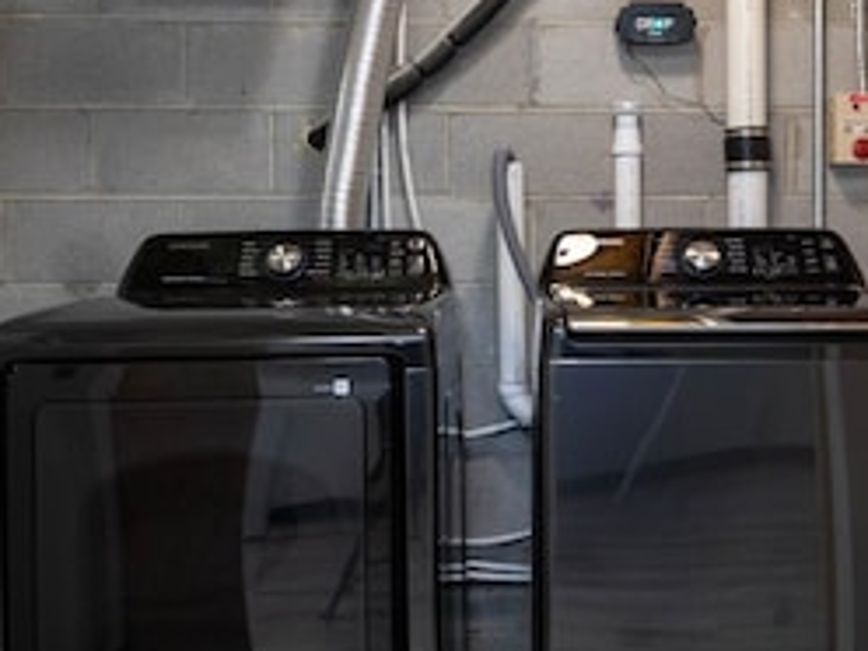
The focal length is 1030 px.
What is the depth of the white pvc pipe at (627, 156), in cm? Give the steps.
Opposite edges: (627, 100), (627, 229)
Actual size ≈ 27.5 cm
Apparent size = 229 - 100 = 129 px
Depth = focal length × actual size / apparent size = 1030 × 27.5 / 129 = 219.6 cm
